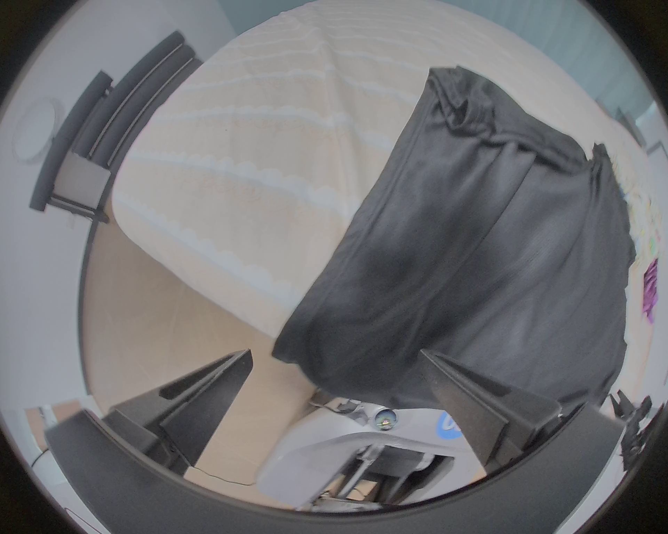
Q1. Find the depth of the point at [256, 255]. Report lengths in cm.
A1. About 13.3 centimeters from the camera.

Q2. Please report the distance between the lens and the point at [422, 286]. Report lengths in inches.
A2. About 4.3 inches from the camera.

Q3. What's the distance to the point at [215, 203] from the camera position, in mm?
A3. It's 142 millimeters away.

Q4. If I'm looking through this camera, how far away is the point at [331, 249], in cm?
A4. I'd estimate 12.5 centimeters.

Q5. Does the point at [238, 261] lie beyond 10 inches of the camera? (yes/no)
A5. No

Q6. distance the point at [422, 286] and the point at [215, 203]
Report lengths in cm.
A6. Roughly 18.3 centimeters.

